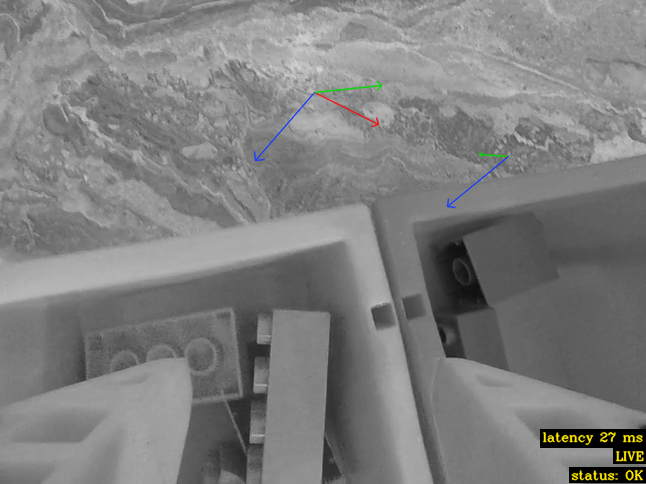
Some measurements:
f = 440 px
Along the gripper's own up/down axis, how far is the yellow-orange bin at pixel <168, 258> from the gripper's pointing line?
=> 10 mm up
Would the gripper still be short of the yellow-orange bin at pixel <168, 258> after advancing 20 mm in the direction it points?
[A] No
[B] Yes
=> [B]
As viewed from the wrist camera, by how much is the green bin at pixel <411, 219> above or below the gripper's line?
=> 14 mm up
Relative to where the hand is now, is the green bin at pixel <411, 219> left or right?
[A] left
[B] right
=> [B]
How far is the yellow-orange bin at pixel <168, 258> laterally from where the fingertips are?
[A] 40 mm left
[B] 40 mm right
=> [A]
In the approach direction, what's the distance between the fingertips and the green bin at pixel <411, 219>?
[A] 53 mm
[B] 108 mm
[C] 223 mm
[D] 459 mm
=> [A]
